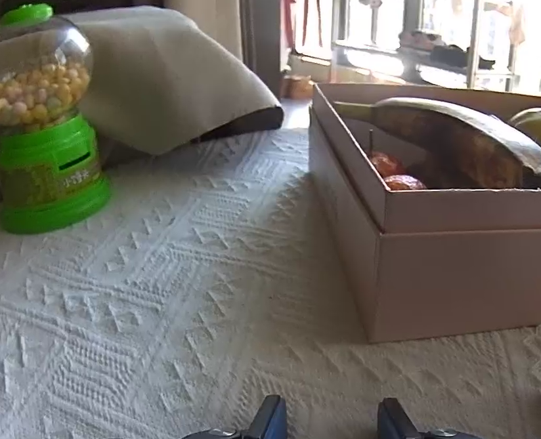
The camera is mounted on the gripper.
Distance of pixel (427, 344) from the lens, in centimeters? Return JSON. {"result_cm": 19.3}
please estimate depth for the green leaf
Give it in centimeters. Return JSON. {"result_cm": null}
